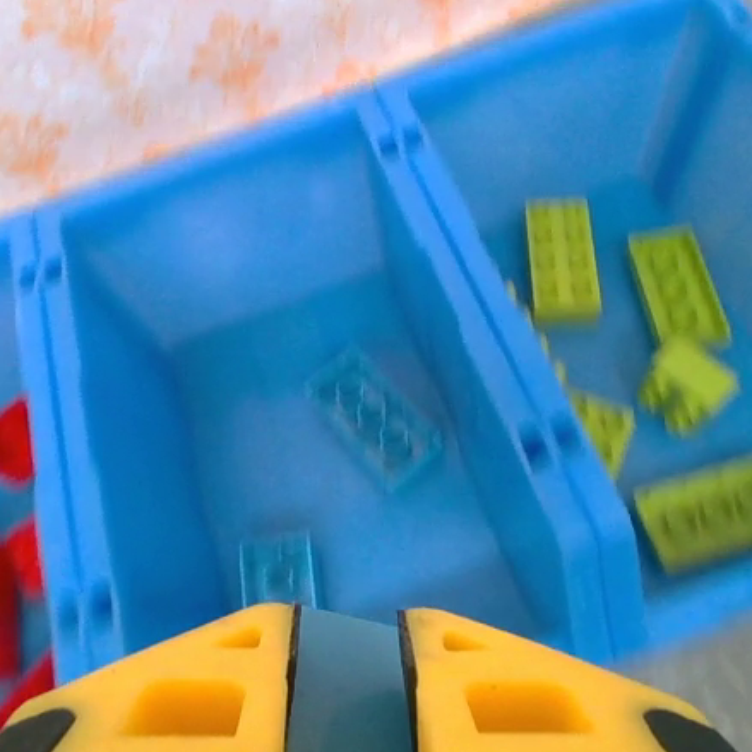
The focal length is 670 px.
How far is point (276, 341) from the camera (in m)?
0.361
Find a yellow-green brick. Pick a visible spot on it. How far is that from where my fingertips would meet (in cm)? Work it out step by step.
Where the fingertips would meet: at (359, 636), depth ≈ 9.3 cm
Yellow-green brick: at (561, 232), depth ≈ 34.2 cm
Forward = object depth − fingertip depth = 34.2 − 9.3 = 24.9 cm
Right of the fingertips ≈ 10.4 cm
Down from the fingertips ≈ -11.3 cm
Straight-line distance = √(forward² + right² + down²) = √(24.9² + 10.4² + (-11.3)²) = 29.3 cm
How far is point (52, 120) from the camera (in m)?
0.406
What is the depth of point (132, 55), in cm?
39.4
